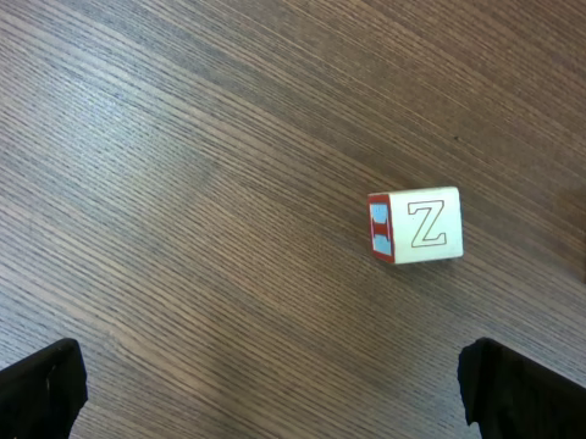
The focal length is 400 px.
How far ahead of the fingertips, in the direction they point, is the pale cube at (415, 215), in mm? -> 77 mm
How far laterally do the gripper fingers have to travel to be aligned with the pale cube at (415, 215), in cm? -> 5.6 cm to the right
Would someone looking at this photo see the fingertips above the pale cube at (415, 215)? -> no
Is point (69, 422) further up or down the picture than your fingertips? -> down
